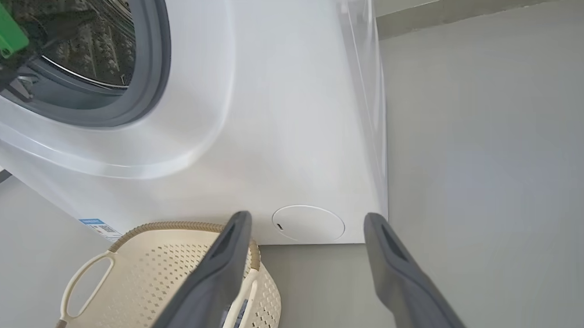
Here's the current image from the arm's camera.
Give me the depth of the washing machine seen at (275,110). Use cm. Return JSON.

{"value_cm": 26.1}

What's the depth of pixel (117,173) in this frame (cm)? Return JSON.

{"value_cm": 40.3}

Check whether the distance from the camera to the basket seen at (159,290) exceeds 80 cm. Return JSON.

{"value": false}

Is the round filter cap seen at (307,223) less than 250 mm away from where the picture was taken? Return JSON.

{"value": false}

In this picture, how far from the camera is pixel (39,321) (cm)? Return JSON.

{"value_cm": 58.2}

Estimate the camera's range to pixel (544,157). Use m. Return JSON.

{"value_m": 0.427}

